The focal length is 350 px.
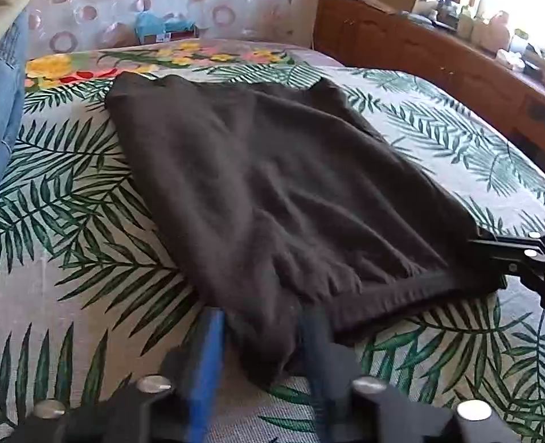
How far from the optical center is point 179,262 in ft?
0.542

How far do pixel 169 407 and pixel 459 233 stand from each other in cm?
19.4

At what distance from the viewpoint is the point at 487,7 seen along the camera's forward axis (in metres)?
1.453

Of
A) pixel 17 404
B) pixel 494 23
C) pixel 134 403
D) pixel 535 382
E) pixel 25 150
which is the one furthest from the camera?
pixel 494 23

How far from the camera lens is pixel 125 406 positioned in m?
0.066

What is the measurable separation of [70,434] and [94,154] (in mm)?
213

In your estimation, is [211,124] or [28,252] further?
[211,124]

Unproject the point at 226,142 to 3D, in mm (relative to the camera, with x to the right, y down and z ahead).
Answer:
(-30, -53, 230)

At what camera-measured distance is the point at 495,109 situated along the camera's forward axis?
1178 mm

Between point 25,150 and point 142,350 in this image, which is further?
point 25,150

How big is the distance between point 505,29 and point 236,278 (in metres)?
1.795

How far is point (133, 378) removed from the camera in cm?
12.4

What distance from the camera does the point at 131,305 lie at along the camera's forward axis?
0.489 ft

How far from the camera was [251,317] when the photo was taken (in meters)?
0.142

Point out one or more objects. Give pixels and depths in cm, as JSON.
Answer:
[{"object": "pants", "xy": [271, 193], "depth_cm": 20.0}]

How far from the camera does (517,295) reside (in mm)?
188

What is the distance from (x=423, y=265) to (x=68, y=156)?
247 mm

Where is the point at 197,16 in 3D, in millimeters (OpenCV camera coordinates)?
(-420, -1188, 1746)
